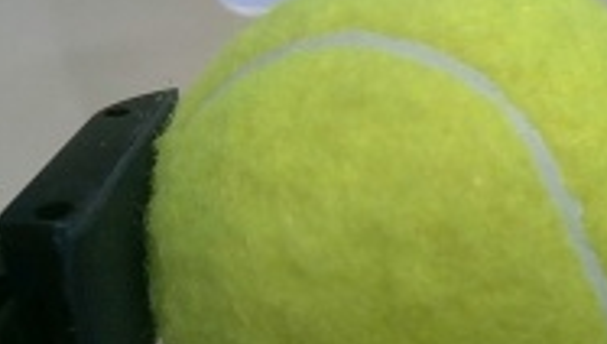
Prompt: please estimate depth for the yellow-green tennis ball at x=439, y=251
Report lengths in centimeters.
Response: The photo places the yellow-green tennis ball at x=439, y=251 at a depth of 4.9cm.

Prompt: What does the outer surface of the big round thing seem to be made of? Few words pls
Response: Fuzzy felt

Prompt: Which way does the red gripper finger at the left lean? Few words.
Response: It's black, not red; leans right

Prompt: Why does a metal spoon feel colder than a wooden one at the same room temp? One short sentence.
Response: Metal conducts heat away from your hand faster than wood does.

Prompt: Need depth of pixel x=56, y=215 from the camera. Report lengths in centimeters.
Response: Pixel x=56, y=215 sits 8.0cm from the camera.

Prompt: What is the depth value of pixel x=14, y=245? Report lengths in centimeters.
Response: The camera depth at pixel x=14, y=245 is 7.7cm.

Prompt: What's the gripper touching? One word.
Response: Ball

